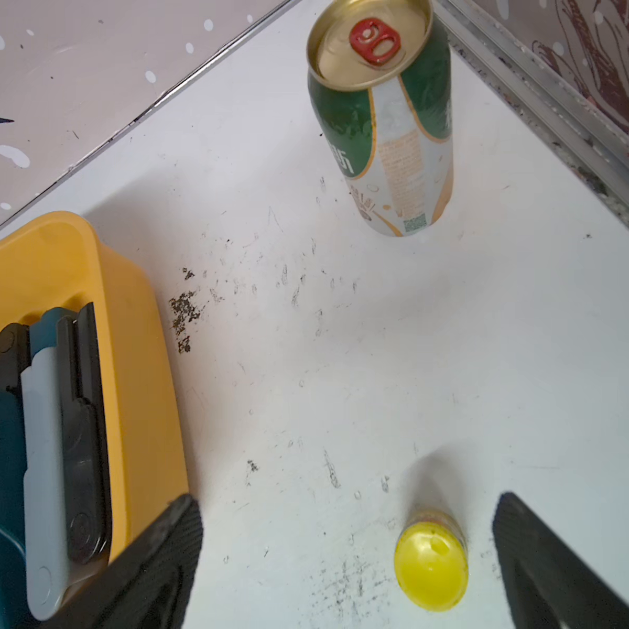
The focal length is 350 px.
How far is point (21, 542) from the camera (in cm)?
20.5
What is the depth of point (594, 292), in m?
0.20
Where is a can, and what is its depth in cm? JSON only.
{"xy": [379, 53], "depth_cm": 14.4}
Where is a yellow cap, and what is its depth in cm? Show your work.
Location: (431, 562)
Edge pixels: (394, 566), (467, 566)
Span in the image = 467 - 394 = 73 px
Physical span ~ 3.3 cm
Depth = focal length * physical span / span in the image = 350 * 3.3 / 73 = 15.8 cm
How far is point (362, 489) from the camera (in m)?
0.21
